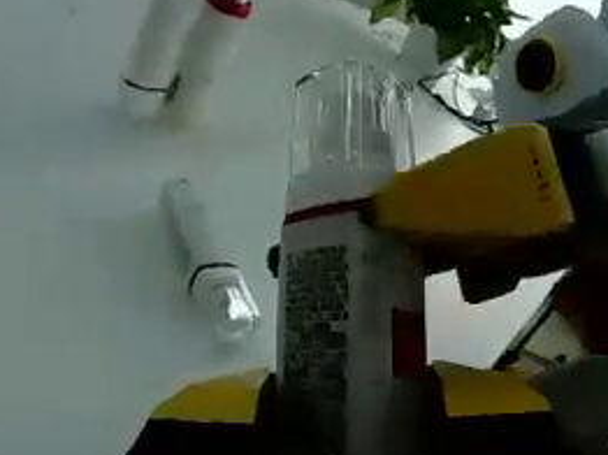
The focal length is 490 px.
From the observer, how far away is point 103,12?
551 millimetres

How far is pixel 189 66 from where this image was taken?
40.7 cm

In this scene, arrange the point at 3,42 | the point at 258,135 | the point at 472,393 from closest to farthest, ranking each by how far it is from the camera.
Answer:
the point at 472,393
the point at 3,42
the point at 258,135

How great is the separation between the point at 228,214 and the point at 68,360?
0.188m

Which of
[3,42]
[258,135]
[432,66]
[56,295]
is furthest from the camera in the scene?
[432,66]

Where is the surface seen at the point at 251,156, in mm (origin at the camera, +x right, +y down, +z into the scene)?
(-51, -67, 469)

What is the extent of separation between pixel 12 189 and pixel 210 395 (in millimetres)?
258

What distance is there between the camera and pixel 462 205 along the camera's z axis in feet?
0.317

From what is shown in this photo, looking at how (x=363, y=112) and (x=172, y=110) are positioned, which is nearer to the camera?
(x=363, y=112)

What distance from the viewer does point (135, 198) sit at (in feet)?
1.123

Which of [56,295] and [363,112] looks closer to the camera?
[363,112]

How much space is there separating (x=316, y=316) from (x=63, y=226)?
0.802ft

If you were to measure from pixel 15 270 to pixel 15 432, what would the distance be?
0.098 metres

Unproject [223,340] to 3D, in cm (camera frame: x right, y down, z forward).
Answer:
(-4.8, 6.8, 28.8)

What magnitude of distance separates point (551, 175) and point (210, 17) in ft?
1.155

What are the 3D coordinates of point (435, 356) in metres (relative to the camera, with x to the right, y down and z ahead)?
(0.100, 0.103, 0.367)

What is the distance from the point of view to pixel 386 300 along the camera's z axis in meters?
0.098

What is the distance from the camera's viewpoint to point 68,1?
526 mm

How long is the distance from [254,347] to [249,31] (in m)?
0.623

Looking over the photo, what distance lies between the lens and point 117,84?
443mm

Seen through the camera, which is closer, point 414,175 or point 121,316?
point 414,175

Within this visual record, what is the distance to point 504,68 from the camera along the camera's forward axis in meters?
0.197

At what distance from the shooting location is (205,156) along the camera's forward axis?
428 millimetres
